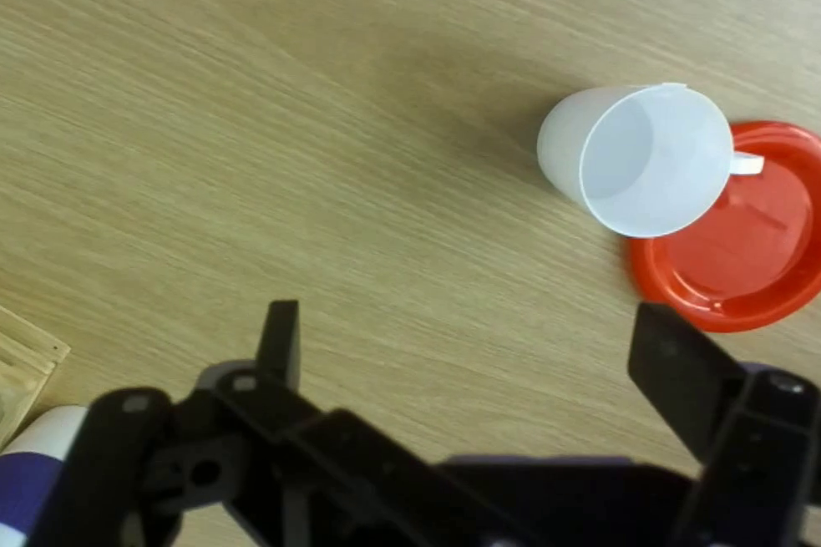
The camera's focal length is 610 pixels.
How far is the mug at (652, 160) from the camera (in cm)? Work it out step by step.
Real span ≈ 10.0 cm
Endpoints: (541, 168), (735, 155)
Span in pixels = √((735 − 541)² + (168 − 155)²) = 194 px
Distance from the camera = focal length × real span / span in pixels = 610 × 10.0 / 194 = 31.4 cm
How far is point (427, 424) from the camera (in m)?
0.436
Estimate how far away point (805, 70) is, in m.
0.365
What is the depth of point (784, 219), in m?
0.384
